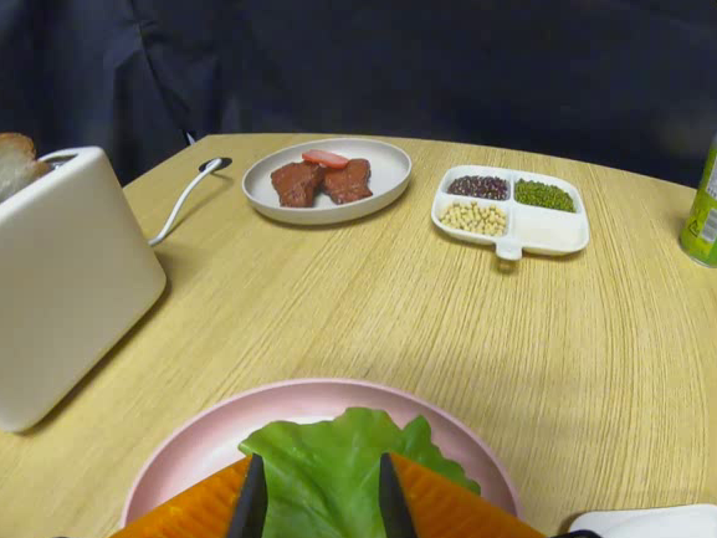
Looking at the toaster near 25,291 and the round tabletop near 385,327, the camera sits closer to the toaster.
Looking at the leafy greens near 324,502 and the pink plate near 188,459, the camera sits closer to the leafy greens.
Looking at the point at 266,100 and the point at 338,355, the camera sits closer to the point at 338,355.
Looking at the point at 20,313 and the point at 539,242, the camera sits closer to the point at 20,313.
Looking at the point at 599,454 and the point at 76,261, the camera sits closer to the point at 599,454.
